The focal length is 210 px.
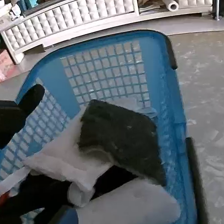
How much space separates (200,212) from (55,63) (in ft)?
0.813

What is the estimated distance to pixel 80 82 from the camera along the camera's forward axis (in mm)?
296

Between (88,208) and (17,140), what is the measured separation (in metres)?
0.103

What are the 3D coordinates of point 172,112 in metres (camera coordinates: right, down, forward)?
(0.042, 0.000, 0.145)

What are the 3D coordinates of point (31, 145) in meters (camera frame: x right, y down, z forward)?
(-0.091, 0.034, 0.221)

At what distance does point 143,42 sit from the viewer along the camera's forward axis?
0.814ft

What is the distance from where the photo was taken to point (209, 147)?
0.249 meters

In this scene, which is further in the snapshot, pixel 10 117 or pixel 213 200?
pixel 213 200

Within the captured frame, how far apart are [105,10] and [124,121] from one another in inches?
56.73

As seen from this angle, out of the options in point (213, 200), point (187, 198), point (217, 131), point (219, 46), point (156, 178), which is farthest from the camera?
point (219, 46)

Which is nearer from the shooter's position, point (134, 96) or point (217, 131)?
point (217, 131)

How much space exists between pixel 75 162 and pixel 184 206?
9.7cm

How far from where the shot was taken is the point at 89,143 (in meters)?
0.174

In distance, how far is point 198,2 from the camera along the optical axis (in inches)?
52.84

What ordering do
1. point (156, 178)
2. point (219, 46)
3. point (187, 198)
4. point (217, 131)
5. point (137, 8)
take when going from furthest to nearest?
point (137, 8)
point (219, 46)
point (217, 131)
point (156, 178)
point (187, 198)

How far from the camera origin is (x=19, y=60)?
1694 mm

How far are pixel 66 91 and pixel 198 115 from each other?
0.191m

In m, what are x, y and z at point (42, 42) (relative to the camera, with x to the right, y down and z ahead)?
(-0.585, -0.561, 1.594)

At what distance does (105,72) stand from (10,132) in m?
0.167

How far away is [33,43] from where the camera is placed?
1592 millimetres

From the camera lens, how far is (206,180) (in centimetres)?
21.9

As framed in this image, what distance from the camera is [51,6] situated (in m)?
1.378

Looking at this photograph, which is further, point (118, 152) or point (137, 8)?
point (137, 8)
